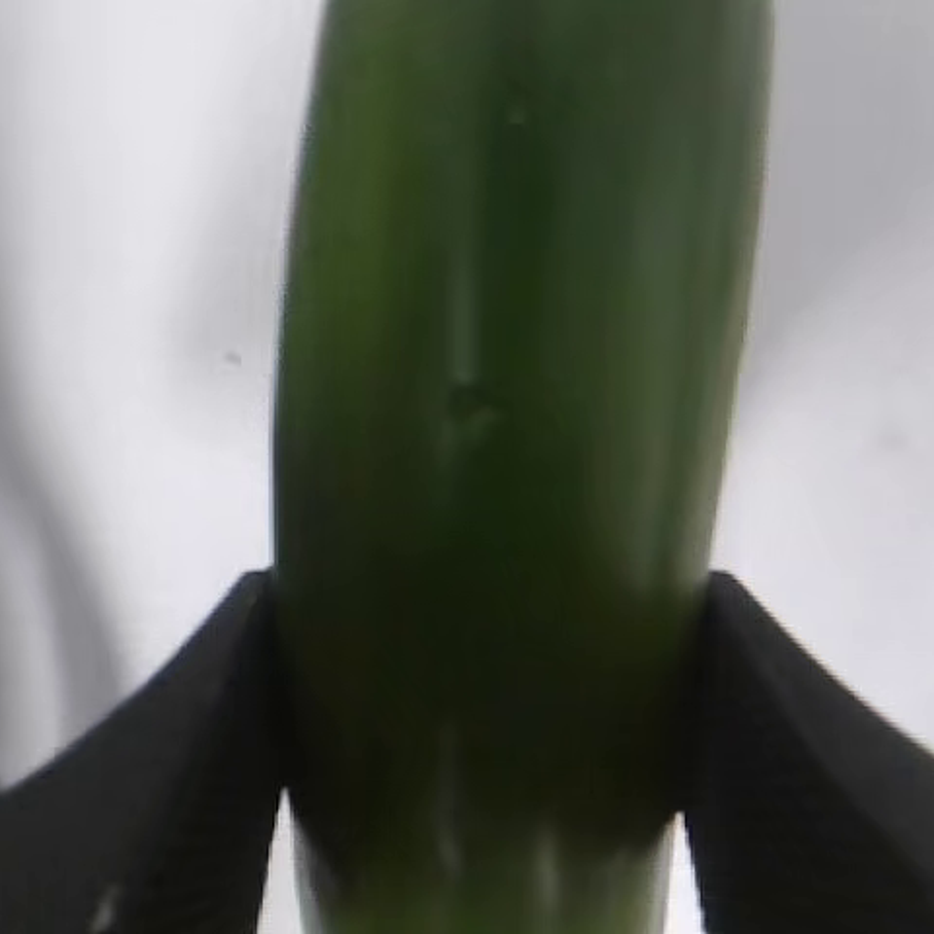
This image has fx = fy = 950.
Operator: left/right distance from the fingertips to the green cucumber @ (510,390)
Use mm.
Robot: right: 2 millimeters
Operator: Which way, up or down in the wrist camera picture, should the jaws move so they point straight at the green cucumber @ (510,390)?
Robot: up
